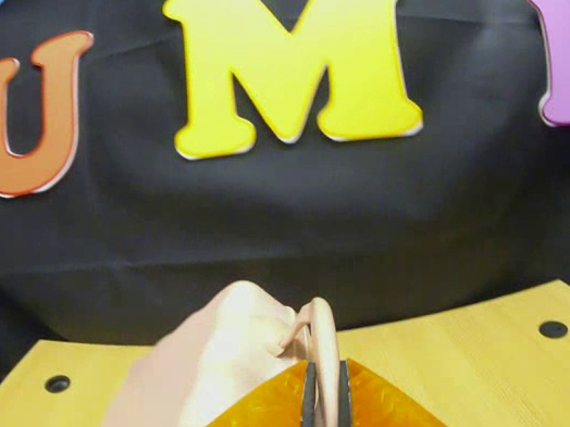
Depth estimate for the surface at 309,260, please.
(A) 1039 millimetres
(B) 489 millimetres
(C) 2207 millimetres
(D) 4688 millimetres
(B)
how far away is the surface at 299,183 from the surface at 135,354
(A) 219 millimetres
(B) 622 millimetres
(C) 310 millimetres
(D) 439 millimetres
(D)
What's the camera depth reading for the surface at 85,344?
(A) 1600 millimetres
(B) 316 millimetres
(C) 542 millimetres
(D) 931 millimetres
(C)
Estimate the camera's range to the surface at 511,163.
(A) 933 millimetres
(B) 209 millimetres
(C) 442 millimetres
(C)
